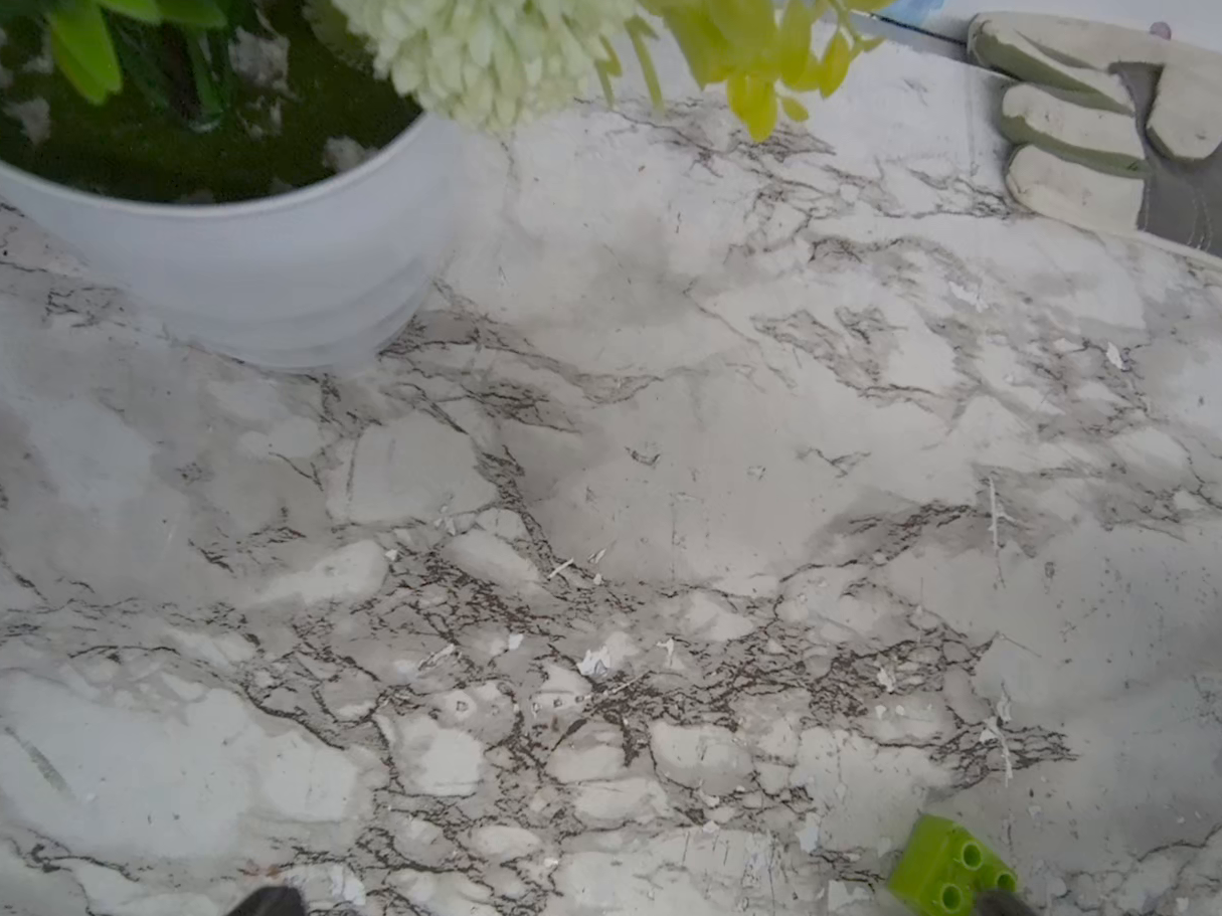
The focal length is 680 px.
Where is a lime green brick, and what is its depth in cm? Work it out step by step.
Location: (943, 871)
Endpoints: (914, 912), (980, 841)
Apparent span = sqrt((980 - 914)^2 + (912 - 841)^2) = 97 px
Real span ≈ 3.4 cm
Depth = focal length * real span / apparent span = 680 * 3.4 / 97 = 23.8 cm
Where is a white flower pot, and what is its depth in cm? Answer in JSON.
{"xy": [234, 252], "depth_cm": 14.7}
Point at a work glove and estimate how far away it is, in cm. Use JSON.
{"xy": [1165, 147], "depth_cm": 35.5}
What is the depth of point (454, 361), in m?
0.260
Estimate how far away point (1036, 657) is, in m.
0.287
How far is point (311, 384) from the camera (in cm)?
24.7
